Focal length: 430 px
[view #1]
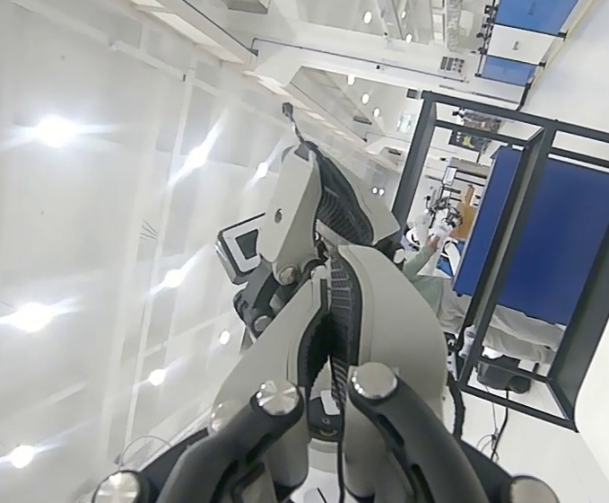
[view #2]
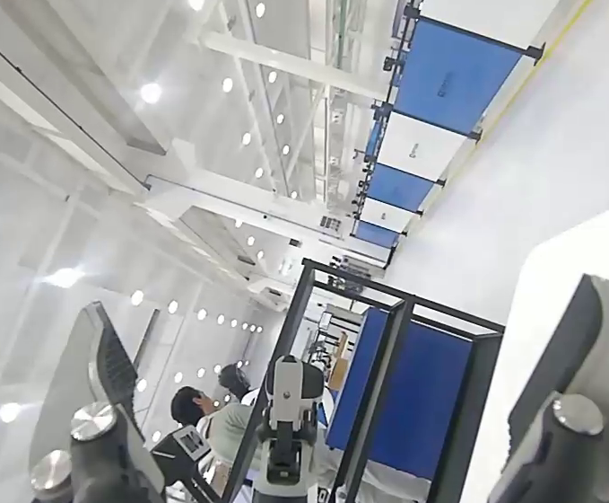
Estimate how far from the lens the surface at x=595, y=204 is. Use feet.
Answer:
about 6.2 ft
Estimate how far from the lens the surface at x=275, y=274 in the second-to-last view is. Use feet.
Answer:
about 0.6 ft
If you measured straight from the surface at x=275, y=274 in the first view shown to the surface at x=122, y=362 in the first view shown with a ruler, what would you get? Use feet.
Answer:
about 16.0 ft
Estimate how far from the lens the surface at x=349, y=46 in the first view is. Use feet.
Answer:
about 16.3 ft
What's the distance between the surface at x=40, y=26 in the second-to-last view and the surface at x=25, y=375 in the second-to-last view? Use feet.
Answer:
about 9.0 ft
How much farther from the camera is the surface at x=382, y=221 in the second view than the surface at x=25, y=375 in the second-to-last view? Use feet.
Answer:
8.3 ft
